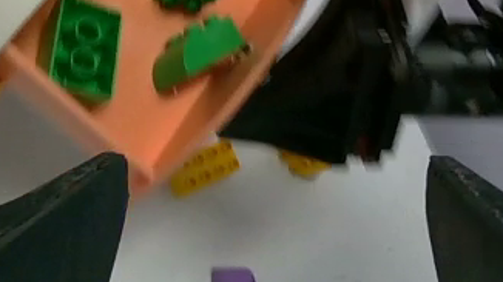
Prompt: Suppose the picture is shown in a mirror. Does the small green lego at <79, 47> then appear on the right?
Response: yes

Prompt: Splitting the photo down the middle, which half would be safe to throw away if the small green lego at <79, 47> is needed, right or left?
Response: right

